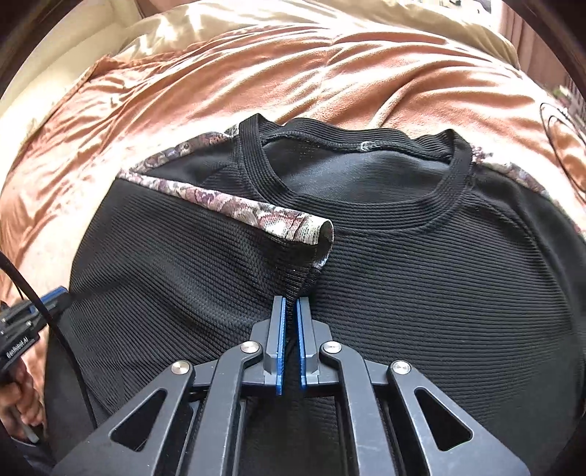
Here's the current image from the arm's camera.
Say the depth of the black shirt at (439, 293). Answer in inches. 4.5 in.
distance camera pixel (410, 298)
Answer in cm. 11.7 cm.
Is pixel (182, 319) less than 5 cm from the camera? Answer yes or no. No.
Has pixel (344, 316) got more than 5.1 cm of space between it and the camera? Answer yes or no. Yes.
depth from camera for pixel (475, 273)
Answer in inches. 4.5 in.
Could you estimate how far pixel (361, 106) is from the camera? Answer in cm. 20.5 cm.
